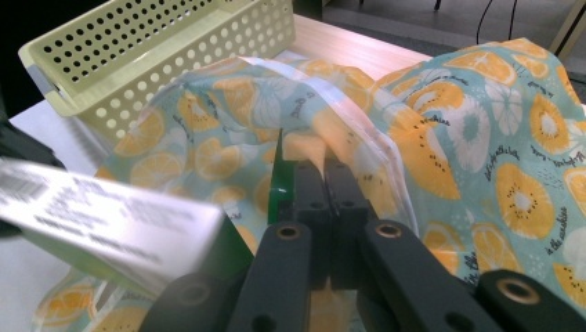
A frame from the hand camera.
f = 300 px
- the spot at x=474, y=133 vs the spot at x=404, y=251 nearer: spot at x=404, y=251
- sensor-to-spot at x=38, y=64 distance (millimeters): 351
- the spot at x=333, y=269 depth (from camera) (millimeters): 84
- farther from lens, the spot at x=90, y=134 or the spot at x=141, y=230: spot at x=90, y=134
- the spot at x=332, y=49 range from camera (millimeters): 413
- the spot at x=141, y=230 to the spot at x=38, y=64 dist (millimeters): 368
